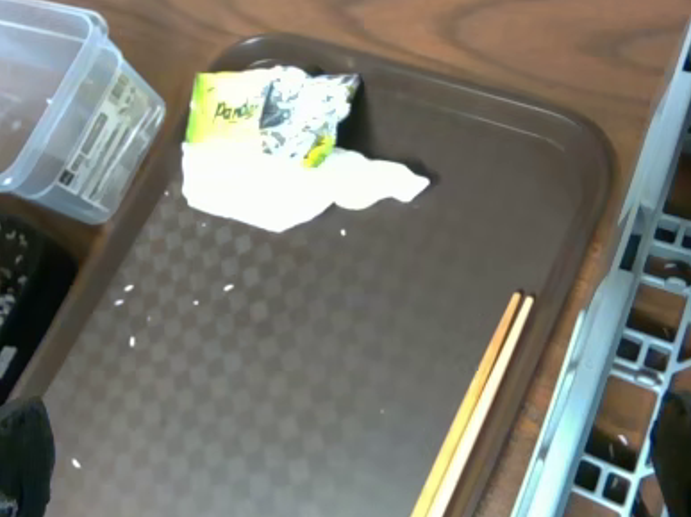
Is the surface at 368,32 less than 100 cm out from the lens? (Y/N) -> Y
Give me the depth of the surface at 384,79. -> about 40.2 cm
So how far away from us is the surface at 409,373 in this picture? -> about 33.6 cm
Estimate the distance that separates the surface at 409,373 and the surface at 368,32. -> about 25.1 cm
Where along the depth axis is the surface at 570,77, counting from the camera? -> about 36.5 cm
